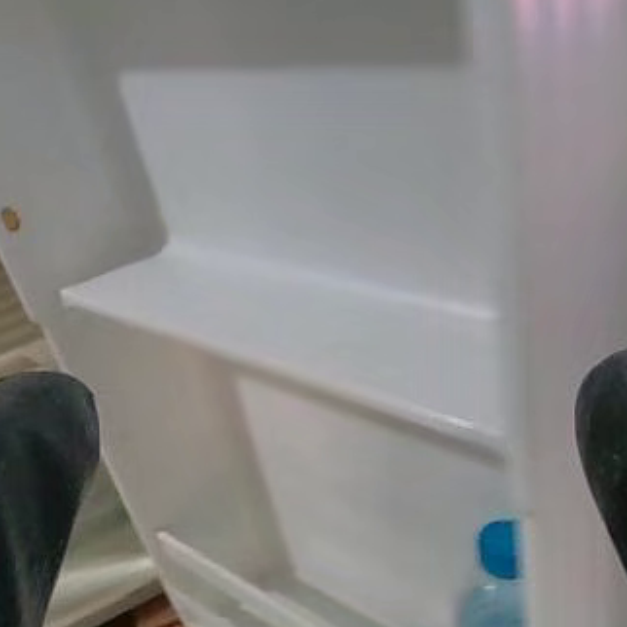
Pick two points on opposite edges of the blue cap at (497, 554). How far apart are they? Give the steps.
Physical size ≈ 2.8 cm
Endpoints: (495, 521), (500, 577)
Size in pixels = √((500 - 495)² + (577 - 521)²) = 56 px
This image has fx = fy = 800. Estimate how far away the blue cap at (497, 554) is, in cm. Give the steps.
Depth = focal length × physical size / size in pixels = 800 × 2.8 / 56 = 40.0 cm
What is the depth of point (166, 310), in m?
0.43
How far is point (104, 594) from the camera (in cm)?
80.6
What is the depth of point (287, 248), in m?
0.41
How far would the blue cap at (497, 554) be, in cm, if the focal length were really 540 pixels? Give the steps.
Depth = focal length × physical size / size in pixels = 540 × 2.8 / 56 = 27.0 cm
